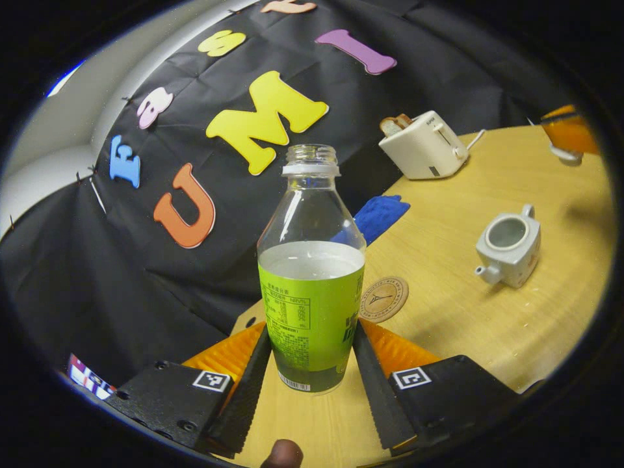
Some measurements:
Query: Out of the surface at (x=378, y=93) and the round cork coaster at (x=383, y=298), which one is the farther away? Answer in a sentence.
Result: Checking the surface at (x=378, y=93) against the round cork coaster at (x=383, y=298), the farther from the camera turns out to be the surface at (x=378, y=93).
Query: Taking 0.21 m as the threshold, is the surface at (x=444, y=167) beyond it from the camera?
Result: Yes.
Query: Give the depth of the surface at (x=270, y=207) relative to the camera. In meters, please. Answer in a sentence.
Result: In this image, the depth of the surface at (x=270, y=207) is roughly 0.600 m.
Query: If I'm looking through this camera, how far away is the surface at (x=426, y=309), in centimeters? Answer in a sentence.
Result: The distance between the lens and the surface at (x=426, y=309) is 22.0 cm.
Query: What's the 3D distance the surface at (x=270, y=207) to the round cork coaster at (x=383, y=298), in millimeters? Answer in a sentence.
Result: The Euclidean distance from the surface at (x=270, y=207) to the round cork coaster at (x=383, y=298) measures 438 mm.
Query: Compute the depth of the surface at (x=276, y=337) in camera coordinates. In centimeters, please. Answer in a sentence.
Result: The distance between the lens and the surface at (x=276, y=337) is 10.7 cm.
